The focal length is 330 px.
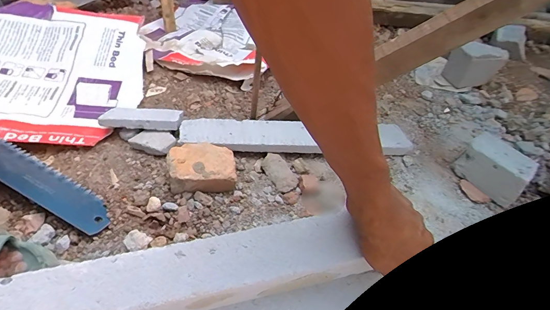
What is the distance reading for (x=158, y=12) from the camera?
1043mm

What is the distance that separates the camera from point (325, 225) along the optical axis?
13.62 inches

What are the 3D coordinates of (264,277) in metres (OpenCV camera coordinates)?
(-0.010, 0.114, 0.308)

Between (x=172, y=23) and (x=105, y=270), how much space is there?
32.16 inches

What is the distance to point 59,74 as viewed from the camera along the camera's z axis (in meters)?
0.72

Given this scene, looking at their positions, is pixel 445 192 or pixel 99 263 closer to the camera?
pixel 99 263

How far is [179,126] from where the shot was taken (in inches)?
24.13

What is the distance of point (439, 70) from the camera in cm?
87.2

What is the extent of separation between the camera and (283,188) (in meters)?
0.57

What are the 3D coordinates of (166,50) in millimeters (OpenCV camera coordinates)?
(-274, -265, 835)

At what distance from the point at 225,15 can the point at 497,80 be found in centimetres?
76.5

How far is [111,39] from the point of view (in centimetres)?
78.0

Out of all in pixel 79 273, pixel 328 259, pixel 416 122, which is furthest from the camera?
pixel 416 122

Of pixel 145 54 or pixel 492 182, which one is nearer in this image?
pixel 492 182

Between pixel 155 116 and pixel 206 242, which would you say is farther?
pixel 155 116

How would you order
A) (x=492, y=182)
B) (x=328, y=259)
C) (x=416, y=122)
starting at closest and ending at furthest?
1. (x=328, y=259)
2. (x=492, y=182)
3. (x=416, y=122)

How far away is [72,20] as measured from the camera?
77.8 centimetres

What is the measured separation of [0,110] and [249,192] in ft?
1.69

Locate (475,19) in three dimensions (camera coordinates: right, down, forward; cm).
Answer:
(29.9, -20.2, 49.9)

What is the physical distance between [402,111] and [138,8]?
0.86 m

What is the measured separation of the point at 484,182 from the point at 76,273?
623mm

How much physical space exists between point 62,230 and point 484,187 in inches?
27.54

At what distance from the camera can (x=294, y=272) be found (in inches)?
12.46
